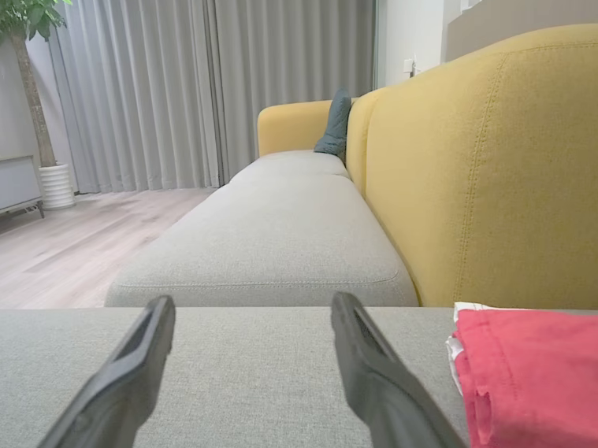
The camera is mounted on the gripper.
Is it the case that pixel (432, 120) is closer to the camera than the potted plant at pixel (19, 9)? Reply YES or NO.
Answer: YES
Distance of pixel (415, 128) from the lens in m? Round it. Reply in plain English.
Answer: The distance between the lens and pixel (415, 128) is 0.8 m.
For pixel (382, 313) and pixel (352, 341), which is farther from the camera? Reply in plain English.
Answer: Of the two, pixel (382, 313) and pixel (352, 341), the farther is pixel (382, 313).
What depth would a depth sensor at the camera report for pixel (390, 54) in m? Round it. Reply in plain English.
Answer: Pixel (390, 54) is at a depth of 2.9 m.
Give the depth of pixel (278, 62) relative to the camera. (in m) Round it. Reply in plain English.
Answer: The photo places pixel (278, 62) at a depth of 3.6 m.
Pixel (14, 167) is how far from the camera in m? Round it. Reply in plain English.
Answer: Relative to the camera, pixel (14, 167) sits at a depth of 2.6 m.
